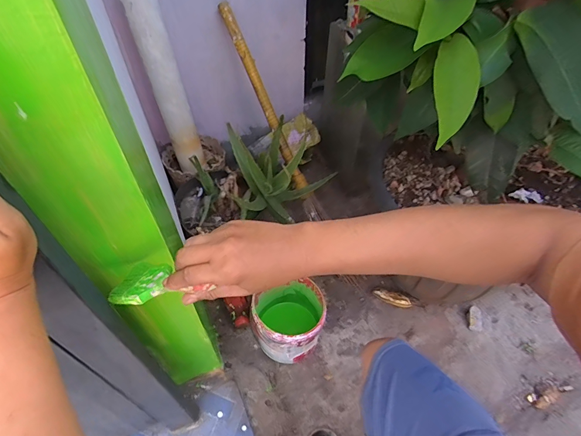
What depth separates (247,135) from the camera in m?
1.32

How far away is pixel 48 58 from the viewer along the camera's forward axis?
26.9cm

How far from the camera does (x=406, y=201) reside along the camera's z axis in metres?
0.81

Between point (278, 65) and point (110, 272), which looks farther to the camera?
point (278, 65)

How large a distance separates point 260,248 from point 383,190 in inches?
21.44

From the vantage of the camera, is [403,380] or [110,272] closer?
[110,272]

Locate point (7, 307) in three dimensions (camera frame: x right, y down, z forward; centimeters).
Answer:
(-20.8, 6.6, 24.4)

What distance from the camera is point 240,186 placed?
3.448 ft

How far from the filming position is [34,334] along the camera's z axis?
248 mm

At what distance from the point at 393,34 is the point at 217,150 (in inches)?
35.11

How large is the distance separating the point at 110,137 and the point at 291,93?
3.327 feet

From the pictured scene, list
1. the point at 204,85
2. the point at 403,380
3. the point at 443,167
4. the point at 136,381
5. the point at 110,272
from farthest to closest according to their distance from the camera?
1. the point at 204,85
2. the point at 443,167
3. the point at 403,380
4. the point at 136,381
5. the point at 110,272

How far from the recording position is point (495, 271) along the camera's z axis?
33.0cm

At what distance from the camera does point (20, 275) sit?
0.830 feet

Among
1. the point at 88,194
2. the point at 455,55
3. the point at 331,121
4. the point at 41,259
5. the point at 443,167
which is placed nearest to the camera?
the point at 41,259

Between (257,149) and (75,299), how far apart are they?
3.461ft

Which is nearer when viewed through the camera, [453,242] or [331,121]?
[453,242]

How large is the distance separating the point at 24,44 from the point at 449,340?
110.0 centimetres

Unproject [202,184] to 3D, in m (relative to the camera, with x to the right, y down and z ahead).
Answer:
(-0.267, -0.102, 1.041)

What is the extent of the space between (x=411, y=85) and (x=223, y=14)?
0.75 meters

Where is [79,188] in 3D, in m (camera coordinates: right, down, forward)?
(-0.227, -0.031, 0.361)

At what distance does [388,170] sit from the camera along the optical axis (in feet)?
2.88

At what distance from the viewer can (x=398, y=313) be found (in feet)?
3.39
